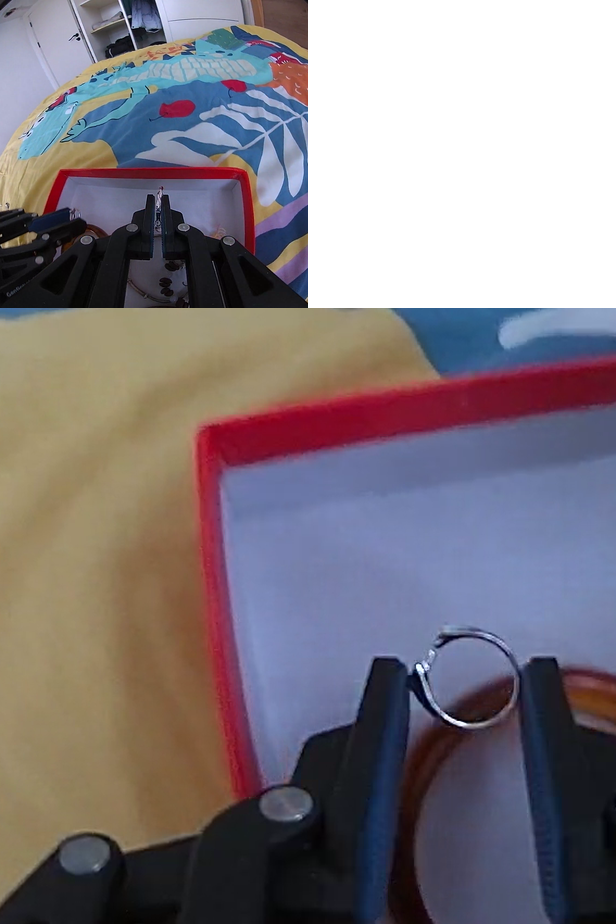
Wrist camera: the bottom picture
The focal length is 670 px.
Operator: What's the camera's distance to the point at (594, 629)? (Unit: centimetres) Return JSON.
Robot: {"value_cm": 14}
Operator: The point at (101, 455) vs the red-rimmed box located at (214, 532): is the first one nearer the camera? Return JSON.
Robot: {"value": false}
Operator: Can you tell me whether the point at (359, 895) or the point at (534, 892) is closer to the camera? Return JSON.
Robot: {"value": "point at (359, 895)"}
Operator: Determine the distance from the point at (594, 629) to the red-rimmed box located at (214, 532). (Unit: centimetres) Return JSON.
Robot: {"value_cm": 8}
